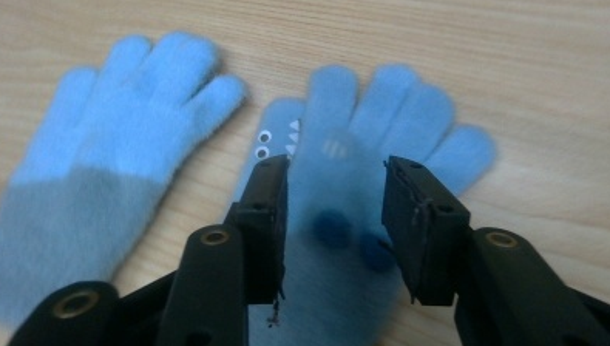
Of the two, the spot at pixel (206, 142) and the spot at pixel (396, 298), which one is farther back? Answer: The spot at pixel (206, 142)
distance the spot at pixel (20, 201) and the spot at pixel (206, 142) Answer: Approximately 7.4 centimetres
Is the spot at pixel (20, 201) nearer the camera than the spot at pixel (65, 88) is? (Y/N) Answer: Y
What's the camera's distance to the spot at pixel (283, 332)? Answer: Approximately 11.6 centimetres
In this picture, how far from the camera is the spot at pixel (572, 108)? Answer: Approximately 13.2 centimetres
